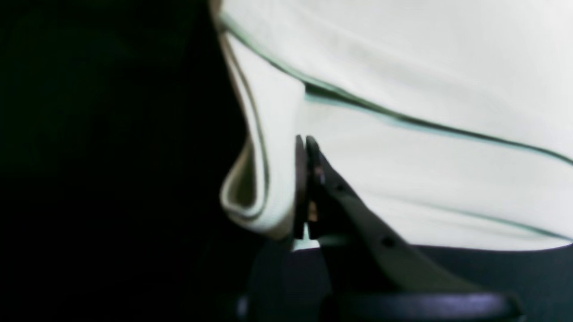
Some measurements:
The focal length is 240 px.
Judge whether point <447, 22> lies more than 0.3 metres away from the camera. no
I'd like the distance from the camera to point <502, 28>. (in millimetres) 147 millimetres
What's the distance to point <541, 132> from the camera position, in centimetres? 14.9 centimetres
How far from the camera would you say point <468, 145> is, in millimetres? 145 millimetres
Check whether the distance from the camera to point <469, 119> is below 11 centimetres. no
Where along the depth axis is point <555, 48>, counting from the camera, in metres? 0.152 metres
